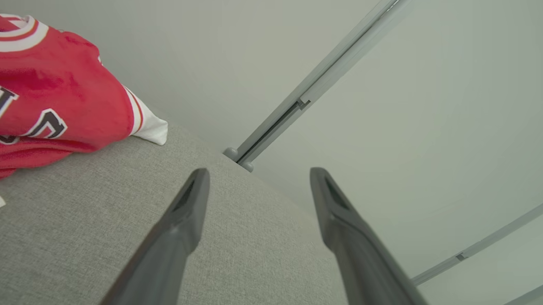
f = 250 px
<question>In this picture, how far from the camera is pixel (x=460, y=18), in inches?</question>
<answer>Around 25 inches.</answer>
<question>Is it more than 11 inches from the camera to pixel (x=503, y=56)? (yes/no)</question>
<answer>yes</answer>
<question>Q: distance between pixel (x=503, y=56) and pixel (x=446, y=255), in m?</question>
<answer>approx 0.81 meters</answer>
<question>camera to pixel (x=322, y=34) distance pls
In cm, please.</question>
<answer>Close to 63 centimeters.</answer>
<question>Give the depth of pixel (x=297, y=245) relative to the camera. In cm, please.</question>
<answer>About 39 centimeters from the camera.</answer>
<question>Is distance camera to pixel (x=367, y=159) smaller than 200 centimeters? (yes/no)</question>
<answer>yes</answer>
